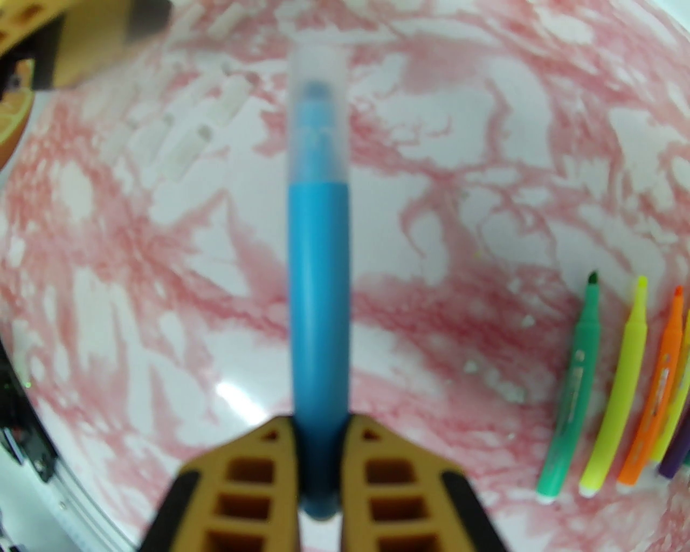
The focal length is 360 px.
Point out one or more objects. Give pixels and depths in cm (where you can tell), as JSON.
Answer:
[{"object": "blue pen", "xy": [318, 301], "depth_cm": 7.9}, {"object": "light clear cap", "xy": [318, 107]}]

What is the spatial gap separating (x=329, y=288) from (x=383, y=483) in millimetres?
48

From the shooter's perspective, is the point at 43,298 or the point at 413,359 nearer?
the point at 413,359

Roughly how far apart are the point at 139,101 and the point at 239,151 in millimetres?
131

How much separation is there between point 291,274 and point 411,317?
10.6 cm

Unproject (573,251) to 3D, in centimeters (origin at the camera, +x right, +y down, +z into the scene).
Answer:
(13.0, -0.5, 15.2)

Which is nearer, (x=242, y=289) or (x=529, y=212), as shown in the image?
(x=529, y=212)

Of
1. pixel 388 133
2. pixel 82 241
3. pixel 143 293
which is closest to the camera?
pixel 388 133

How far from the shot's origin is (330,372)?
0.08 metres

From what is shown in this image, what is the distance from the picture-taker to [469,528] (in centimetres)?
4.4

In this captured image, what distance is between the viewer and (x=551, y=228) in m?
0.16

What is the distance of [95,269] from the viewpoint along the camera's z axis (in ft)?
0.77

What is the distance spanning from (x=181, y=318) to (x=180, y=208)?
0.07 meters

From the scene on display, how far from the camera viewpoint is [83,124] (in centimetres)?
27.5

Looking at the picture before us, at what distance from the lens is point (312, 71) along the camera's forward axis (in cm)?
7.7

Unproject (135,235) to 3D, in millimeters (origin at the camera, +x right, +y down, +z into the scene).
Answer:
(-131, -18, 226)

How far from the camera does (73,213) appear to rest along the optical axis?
254mm

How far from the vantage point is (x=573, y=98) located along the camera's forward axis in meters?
0.16
